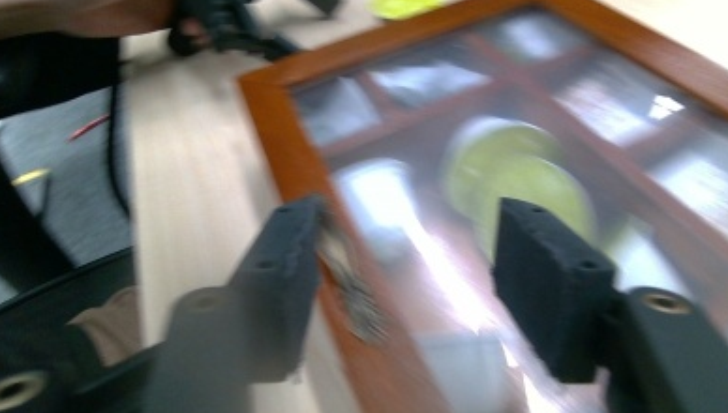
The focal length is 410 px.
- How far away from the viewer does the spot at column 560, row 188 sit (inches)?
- About 6.1 in.
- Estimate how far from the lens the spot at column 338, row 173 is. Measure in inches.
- About 7.3 in from the camera.
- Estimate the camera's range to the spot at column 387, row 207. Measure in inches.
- Roughly 6.9 in.
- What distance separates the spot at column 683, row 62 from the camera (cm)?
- I'd say 19.2 cm.
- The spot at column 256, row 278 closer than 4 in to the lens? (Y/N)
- Y
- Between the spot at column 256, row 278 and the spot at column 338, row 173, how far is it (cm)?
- It's about 11.6 cm.
